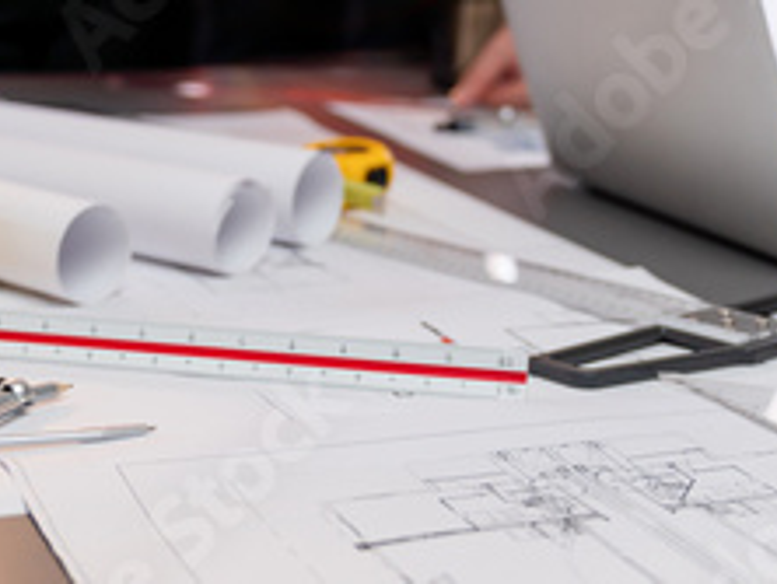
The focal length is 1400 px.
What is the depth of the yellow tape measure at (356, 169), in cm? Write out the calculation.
Edges: (311, 148), (390, 149)
Real size ≈ 7.8 cm
Size in the image = √((390 - 311)² + (149 - 148)²) = 79 px
Depth = focal length × real size / size in the image = 1400 × 7.8 / 79 = 138.2 cm
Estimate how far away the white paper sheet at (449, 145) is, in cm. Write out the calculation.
Edges: (328, 110), (541, 129)
Real size ≈ 25.3 cm
Size in the image = √((541 - 328)² + (129 - 110)²) = 214 px
Depth = focal length × real size / size in the image = 1400 × 25.3 / 214 = 165.5 cm
